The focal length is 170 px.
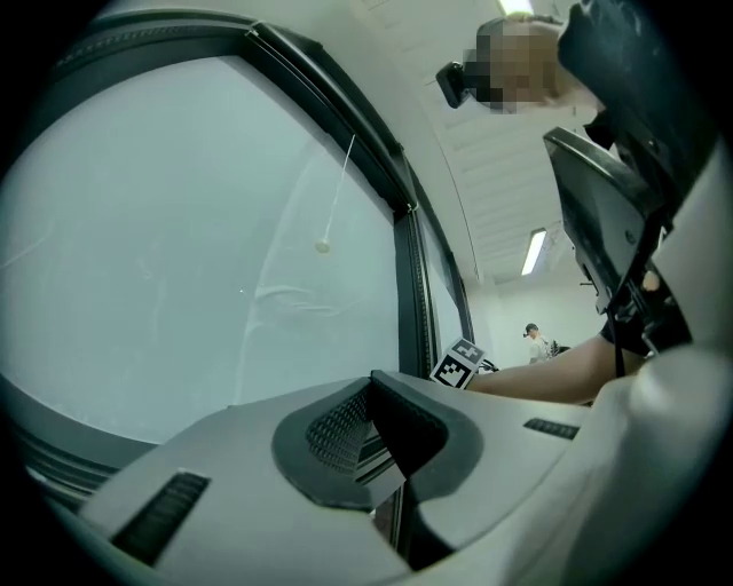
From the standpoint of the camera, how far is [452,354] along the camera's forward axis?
26.3cm

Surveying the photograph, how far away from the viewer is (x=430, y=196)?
4.779ft

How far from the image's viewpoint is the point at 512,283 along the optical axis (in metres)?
2.80

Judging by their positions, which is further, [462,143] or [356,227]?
[462,143]

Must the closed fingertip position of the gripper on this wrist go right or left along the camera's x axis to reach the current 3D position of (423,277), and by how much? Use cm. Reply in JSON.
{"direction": "right", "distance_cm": 15.8}

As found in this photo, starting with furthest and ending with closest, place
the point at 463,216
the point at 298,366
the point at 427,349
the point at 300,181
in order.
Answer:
the point at 463,216 > the point at 427,349 > the point at 300,181 > the point at 298,366

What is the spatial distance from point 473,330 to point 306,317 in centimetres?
279.9

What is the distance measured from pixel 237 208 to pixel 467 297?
3057mm

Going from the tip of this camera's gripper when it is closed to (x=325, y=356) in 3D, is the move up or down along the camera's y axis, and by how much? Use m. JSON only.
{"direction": "down", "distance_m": 0.048}

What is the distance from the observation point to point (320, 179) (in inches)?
13.55

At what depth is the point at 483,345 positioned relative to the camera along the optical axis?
7.608 feet

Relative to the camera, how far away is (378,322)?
15.95 inches

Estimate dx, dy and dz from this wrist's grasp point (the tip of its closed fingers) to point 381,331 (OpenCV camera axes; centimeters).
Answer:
(2.5, 4.1, 29.9)

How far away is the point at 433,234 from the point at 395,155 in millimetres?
940

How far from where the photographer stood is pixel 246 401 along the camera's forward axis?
0.492ft

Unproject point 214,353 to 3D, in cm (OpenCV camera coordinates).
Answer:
(-15.9, 6.3, 13.8)

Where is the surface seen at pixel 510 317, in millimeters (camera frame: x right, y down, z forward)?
(2527, 450, 2563)

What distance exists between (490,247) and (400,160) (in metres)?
2.20

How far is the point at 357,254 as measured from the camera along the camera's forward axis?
401 mm

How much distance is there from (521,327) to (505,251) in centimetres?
137.6

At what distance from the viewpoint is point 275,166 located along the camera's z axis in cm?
24.6

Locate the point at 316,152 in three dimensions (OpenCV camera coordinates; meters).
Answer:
(-0.128, -0.347, 0.350)

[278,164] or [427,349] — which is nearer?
[278,164]

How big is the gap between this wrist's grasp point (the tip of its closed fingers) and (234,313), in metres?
0.17

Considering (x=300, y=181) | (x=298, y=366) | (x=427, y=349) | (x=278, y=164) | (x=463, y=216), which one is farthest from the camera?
(x=463, y=216)

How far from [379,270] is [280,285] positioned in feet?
0.97

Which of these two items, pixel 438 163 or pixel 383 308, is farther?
pixel 438 163
